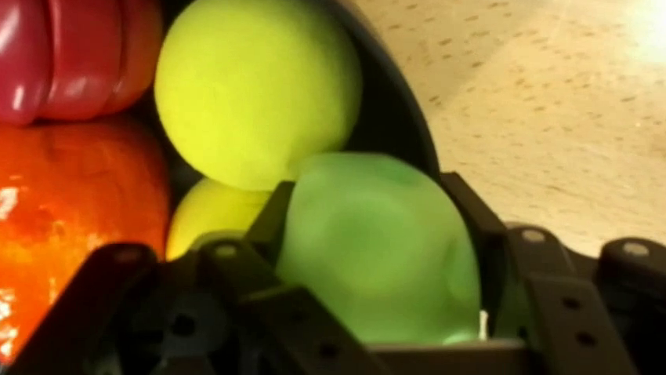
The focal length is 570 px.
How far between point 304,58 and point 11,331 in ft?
0.364

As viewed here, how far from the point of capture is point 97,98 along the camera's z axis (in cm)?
15.3

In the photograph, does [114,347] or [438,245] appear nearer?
[114,347]

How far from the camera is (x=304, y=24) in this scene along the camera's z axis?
0.146 m

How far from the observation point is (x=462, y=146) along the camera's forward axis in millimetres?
196

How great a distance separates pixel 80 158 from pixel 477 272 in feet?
0.356

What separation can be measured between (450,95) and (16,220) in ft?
0.433

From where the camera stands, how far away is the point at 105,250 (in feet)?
0.382

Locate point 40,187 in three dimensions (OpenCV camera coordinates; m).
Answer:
(-0.078, 0.000, 0.148)

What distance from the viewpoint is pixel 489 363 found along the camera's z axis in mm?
92

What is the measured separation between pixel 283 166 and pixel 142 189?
44 millimetres

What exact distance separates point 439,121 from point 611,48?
51 mm

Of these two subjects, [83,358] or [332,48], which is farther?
[332,48]

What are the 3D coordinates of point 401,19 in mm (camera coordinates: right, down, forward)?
(20, -49, 171)

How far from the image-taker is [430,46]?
6.92 inches

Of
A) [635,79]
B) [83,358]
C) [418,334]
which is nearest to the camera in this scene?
[83,358]

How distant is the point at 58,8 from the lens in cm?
13.6

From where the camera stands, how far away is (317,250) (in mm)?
127

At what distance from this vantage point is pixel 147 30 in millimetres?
158

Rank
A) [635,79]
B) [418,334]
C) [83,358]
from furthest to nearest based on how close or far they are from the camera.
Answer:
[635,79] > [418,334] > [83,358]

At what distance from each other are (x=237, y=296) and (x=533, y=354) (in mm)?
49

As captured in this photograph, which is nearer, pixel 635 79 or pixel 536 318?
pixel 536 318

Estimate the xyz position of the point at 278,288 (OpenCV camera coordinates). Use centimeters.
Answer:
(-1.0, 1.8, 9.9)
